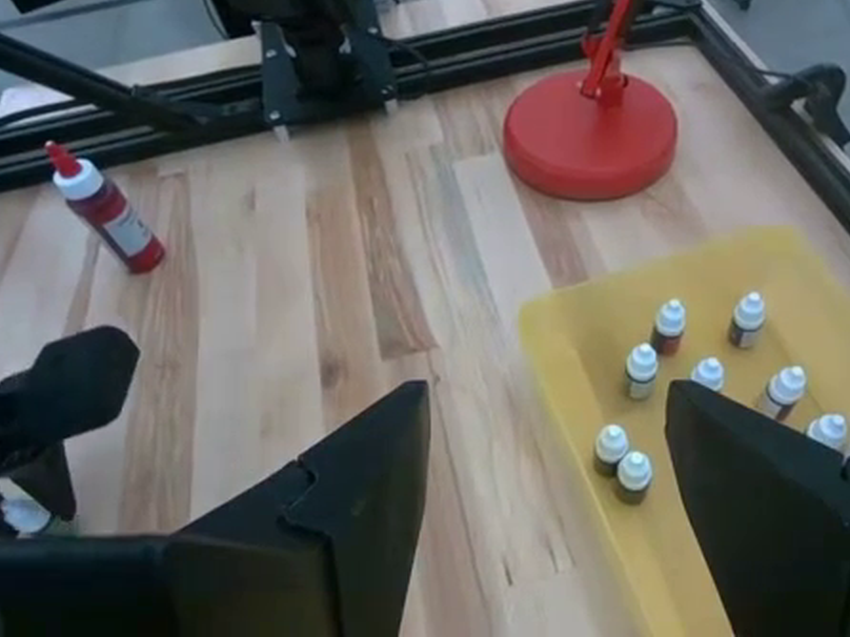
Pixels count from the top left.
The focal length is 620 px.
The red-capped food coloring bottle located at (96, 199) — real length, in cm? 11.5
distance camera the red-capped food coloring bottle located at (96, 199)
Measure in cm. 43.9
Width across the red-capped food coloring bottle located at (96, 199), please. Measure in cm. 3.3
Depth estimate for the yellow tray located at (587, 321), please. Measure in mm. 435
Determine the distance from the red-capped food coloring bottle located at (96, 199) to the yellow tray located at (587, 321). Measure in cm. 36.0
